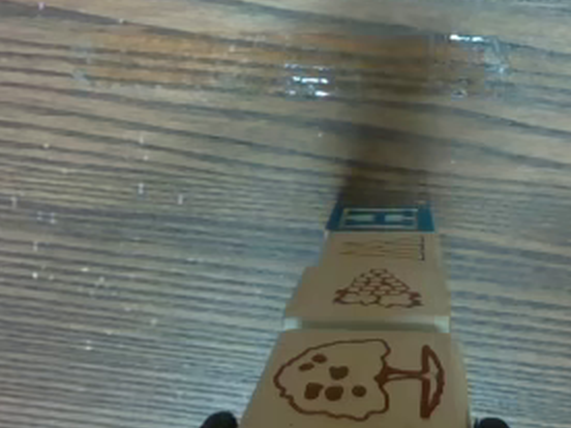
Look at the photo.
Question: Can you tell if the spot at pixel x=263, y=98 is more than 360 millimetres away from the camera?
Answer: no

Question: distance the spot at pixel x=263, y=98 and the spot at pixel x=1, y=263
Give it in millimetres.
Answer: 104 millimetres

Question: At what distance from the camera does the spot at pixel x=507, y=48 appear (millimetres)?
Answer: 190 millimetres

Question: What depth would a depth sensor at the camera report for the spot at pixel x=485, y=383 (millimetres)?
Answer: 215 millimetres

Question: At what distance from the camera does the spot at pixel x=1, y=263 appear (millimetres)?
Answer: 235 millimetres

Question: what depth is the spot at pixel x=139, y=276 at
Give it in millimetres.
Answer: 227 millimetres

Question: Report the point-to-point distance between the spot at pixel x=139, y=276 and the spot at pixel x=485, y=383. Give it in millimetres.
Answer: 119 millimetres

